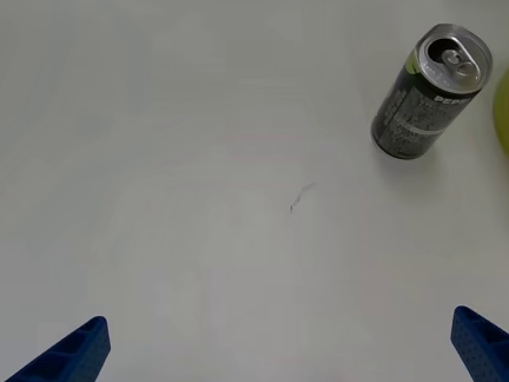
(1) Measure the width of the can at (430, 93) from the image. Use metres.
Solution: 0.048 m
